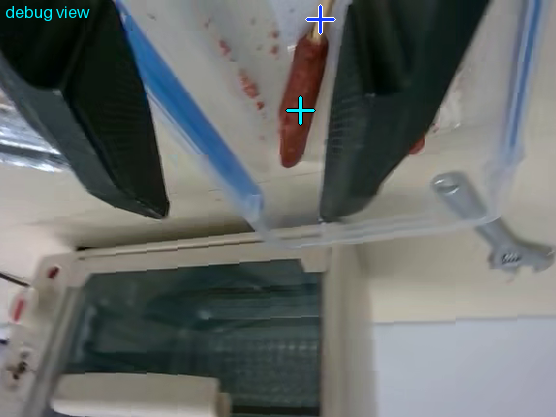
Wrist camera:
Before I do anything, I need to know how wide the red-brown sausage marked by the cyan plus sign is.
16 mm
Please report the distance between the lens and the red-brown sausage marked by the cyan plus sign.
191 mm
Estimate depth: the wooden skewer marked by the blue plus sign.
166 mm
